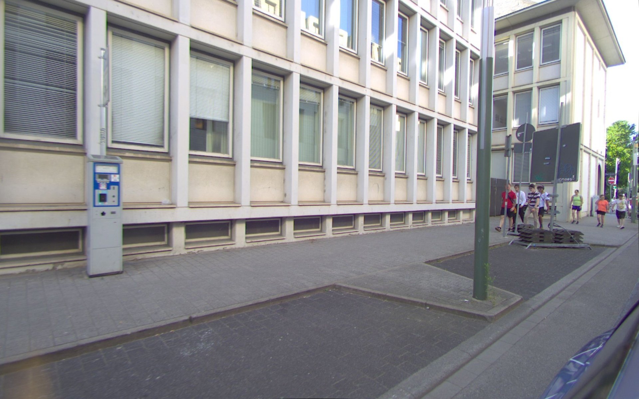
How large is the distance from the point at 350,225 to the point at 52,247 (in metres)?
6.72

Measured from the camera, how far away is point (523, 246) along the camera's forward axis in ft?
30.9

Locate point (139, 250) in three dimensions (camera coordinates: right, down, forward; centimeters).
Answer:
(-301, 90, 566)

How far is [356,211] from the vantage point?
9.38 m

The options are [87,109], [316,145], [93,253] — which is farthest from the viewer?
[316,145]

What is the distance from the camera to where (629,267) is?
720cm

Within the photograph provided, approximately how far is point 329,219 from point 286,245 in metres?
1.75

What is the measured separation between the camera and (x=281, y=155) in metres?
7.84

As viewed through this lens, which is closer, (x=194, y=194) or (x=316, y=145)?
(x=194, y=194)

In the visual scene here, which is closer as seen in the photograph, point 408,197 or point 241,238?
point 241,238

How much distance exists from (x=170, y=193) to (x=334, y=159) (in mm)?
4140

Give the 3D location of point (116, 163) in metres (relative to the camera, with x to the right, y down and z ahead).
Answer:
(-2.88, -0.45, 4.79)

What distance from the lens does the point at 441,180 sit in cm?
1282

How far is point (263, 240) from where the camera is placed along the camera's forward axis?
24.2 feet

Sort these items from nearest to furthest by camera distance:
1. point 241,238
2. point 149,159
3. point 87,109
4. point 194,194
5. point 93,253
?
1. point 93,253
2. point 87,109
3. point 149,159
4. point 194,194
5. point 241,238

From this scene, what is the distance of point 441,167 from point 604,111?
2060 cm

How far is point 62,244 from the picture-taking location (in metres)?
5.11

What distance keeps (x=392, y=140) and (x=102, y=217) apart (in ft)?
26.4

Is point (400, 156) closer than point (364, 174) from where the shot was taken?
No

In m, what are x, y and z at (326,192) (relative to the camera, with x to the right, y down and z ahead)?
(0.29, -0.09, 8.71)

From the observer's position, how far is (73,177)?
16.9 feet

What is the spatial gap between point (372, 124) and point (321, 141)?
7.84ft

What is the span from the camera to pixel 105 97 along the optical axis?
4.96 metres
